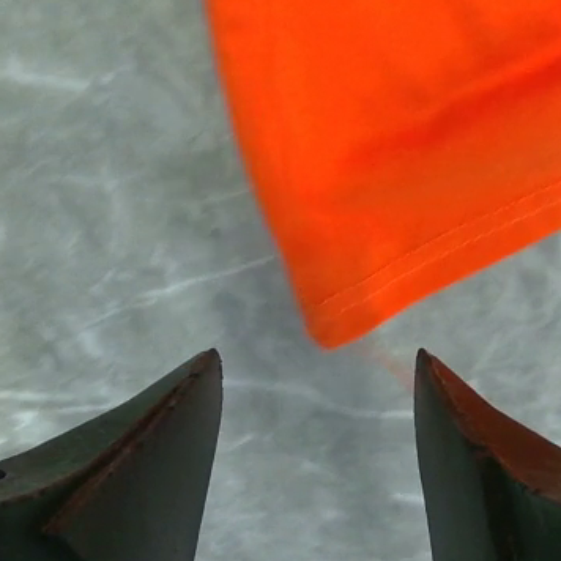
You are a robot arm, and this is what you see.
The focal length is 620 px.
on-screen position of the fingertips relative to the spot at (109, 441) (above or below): above
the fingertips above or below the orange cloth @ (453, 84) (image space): below
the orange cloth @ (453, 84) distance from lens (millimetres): 156
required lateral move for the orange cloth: right
